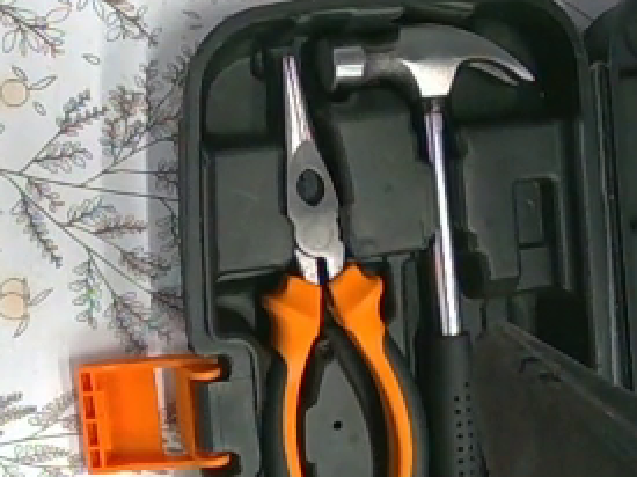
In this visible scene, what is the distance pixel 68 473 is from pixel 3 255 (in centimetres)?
7.6

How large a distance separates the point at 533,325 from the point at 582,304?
1.9 cm

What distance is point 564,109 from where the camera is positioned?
32.1 centimetres

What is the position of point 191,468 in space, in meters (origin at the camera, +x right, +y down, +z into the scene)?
(-0.044, 0.080, 0.310)

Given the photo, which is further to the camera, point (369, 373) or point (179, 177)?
point (369, 373)

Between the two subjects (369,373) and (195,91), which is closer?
(195,91)

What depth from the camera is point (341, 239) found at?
29.8cm

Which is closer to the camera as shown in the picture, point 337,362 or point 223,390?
point 223,390

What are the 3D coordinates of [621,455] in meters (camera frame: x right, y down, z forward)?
(0.032, 0.023, 0.097)

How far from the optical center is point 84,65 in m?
0.29

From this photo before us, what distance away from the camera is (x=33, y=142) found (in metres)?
0.29

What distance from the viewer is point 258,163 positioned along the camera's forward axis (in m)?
0.29

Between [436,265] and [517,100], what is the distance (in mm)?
65

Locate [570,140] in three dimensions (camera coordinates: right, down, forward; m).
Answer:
(0.087, -0.034, 0.322)

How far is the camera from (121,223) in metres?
0.30

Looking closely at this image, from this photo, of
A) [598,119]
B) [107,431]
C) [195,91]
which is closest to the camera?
[195,91]

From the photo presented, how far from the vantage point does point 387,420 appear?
30.8 cm

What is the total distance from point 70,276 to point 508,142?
154 mm

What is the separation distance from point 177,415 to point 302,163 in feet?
0.31

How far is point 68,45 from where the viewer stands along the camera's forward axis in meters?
0.29

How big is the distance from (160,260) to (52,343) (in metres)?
0.04

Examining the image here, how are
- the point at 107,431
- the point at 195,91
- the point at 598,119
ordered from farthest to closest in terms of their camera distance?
the point at 598,119, the point at 107,431, the point at 195,91

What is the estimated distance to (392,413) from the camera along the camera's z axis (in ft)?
1.00
